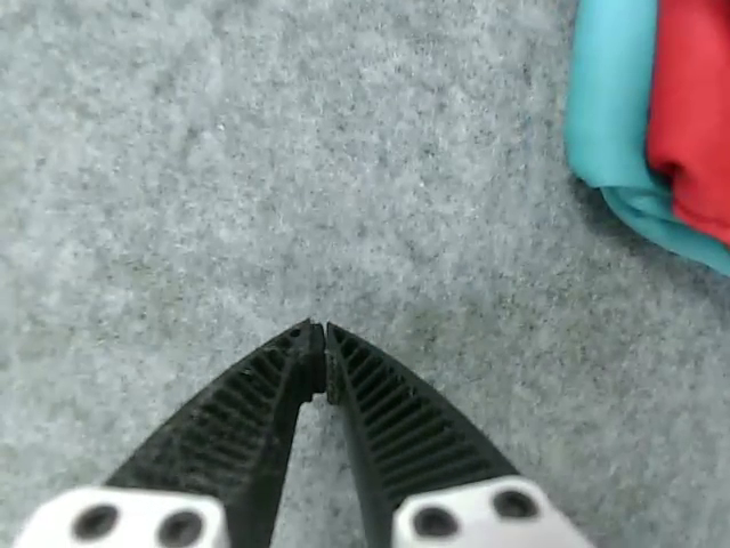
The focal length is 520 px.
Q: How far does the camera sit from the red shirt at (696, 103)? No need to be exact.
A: around 11 cm
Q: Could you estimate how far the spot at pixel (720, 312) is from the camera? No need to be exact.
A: around 15 cm
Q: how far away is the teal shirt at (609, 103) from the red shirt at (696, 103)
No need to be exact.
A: around 2 cm
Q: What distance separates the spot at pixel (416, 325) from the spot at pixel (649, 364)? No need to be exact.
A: around 7 cm
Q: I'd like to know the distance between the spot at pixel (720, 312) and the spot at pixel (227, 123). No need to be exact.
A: around 15 cm
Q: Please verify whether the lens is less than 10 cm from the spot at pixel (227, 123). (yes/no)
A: no
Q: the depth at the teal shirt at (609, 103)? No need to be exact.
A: around 13 cm
